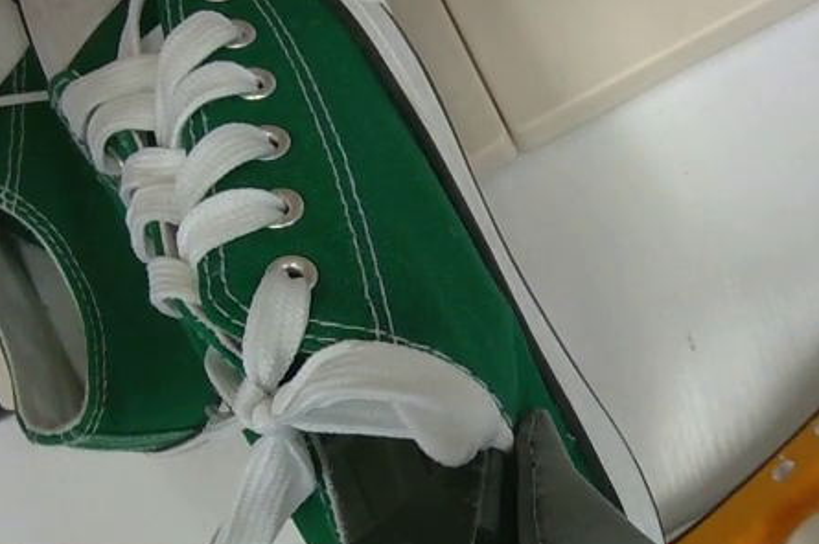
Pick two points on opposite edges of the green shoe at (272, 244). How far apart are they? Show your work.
Physical size: about 7.4 cm
Edge pixels: (150, 289), (470, 172)
Apparent size = sqrt((470 - 150)^2 + (289 - 172)^2) = 341 px
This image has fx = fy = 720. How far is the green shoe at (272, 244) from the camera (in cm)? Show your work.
Depth = focal length * physical size / apparent size = 720 * 7.4 / 341 = 15.6 cm
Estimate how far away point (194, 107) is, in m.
0.15
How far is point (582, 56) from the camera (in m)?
0.25
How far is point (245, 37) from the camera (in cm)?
15.7
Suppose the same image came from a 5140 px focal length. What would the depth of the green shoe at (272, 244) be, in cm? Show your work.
Depth = focal length * physical size / apparent size = 5140 * 7.4 / 341 = 111.5 cm
